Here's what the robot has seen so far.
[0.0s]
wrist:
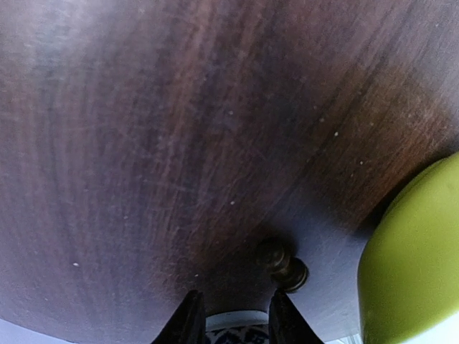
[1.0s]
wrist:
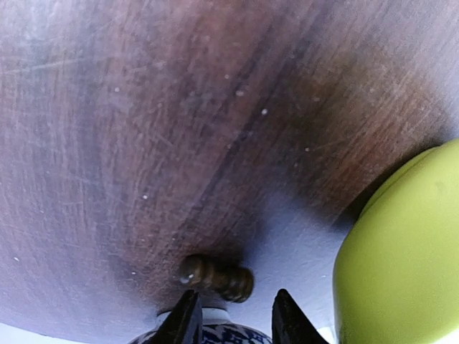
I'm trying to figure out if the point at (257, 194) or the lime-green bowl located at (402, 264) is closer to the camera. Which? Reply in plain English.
The lime-green bowl located at (402, 264), by the look of it.
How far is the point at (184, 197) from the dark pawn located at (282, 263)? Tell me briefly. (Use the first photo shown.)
0.045 meters or so.
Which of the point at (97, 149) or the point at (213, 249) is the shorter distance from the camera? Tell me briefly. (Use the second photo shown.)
The point at (97, 149), it seems.
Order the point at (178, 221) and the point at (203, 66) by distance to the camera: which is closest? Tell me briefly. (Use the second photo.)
Going with the point at (203, 66).
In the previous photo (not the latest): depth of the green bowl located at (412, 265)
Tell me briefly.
It's 0.055 meters away.
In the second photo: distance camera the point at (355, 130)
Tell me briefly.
The point at (355, 130) sits about 0.058 meters away.
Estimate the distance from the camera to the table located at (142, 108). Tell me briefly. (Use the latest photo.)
The camera is 0.044 meters from the table located at (142, 108).
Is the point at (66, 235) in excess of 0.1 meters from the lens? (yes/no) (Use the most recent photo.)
No.
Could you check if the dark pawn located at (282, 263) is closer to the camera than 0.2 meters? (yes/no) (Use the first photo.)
Yes.
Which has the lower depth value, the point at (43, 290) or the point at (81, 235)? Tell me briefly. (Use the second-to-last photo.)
Pretty sure it's the point at (81, 235).
